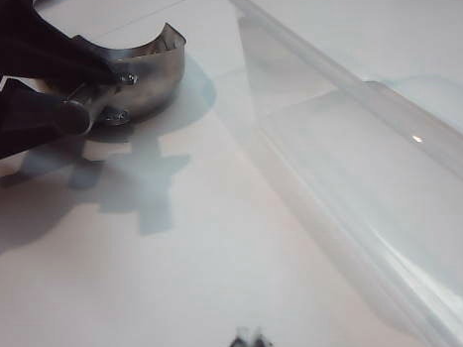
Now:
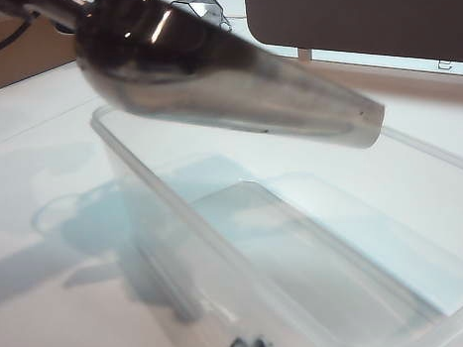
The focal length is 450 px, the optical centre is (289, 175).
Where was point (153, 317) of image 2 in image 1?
[275, 211]
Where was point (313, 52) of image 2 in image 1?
out of view
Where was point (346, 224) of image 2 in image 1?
out of view
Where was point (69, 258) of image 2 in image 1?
[189, 144]
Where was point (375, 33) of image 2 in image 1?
out of view
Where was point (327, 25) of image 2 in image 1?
out of view
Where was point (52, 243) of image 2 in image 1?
[171, 128]
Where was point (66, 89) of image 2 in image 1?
out of view
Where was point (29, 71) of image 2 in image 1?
out of view
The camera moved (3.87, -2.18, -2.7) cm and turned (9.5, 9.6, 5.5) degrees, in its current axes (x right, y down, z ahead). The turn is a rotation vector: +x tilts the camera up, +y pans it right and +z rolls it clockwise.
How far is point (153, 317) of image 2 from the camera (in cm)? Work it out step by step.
Match in image 1: (275, 211)
Lens distortion: small
Without the rotation = (275, 211) rotated by (-9.5, -9.6, -5.5) degrees = (204, 294)
Parallax in x = 204 - 153 = 51 px
Pixels from centre = 204 - 289 = -85 px
Depth = (focal length * move right - pixels from centre * move ahead) / parallax = (450 * 3.87 - (-85) * (-2.7)) / 51 = (1741.5 - 229.5) / 51 = 1512 / 51 = 29.6 cm
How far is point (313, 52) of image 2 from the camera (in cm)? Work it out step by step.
Match in image 1: out of view, so can't triangulate
Depth by eye ~ 73.0 cm
